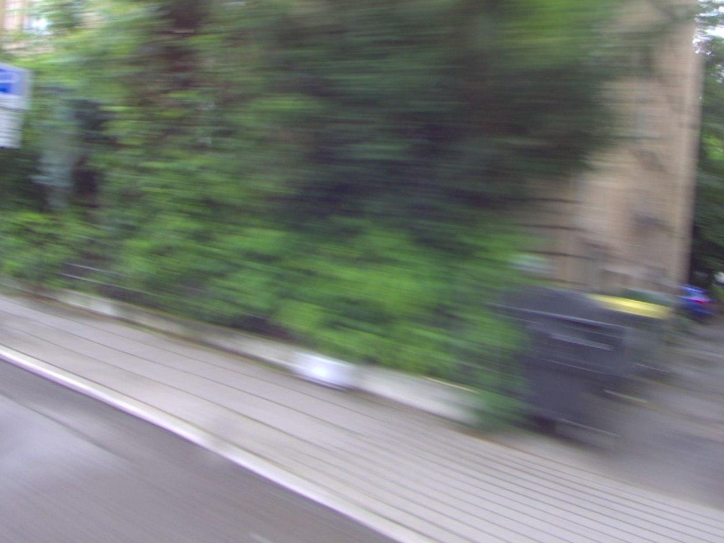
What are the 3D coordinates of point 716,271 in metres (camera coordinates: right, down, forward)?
(17.67, 0.00, 29.72)

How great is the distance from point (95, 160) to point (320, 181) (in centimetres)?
474

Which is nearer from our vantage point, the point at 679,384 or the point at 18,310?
the point at 18,310

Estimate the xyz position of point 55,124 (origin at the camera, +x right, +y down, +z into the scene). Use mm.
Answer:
(-5135, -2362, 9336)

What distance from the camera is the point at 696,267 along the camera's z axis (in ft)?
98.2

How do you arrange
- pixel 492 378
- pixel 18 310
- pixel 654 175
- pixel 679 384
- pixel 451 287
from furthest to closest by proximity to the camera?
pixel 654 175
pixel 679 384
pixel 18 310
pixel 492 378
pixel 451 287

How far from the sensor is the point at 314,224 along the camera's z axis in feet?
23.1

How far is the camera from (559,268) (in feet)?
28.6

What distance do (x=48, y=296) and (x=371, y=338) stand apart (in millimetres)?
6768

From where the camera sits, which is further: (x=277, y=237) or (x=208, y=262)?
(x=208, y=262)

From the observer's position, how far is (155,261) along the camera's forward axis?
27.8 ft

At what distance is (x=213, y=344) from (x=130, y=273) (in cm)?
236

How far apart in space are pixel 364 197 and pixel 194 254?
2.85 meters

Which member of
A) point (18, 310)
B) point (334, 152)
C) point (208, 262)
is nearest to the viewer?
point (334, 152)

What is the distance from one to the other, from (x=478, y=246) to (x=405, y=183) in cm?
99

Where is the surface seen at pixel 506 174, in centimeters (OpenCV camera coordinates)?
(153, -100, 620)

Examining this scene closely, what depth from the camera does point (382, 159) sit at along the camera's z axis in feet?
18.2

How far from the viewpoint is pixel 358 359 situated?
642cm

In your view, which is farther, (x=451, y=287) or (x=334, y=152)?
(x=334, y=152)

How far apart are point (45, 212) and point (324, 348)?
25.4 ft

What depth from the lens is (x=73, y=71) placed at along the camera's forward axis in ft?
20.9

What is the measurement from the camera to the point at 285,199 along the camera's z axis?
23.1ft

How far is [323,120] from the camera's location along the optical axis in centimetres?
595
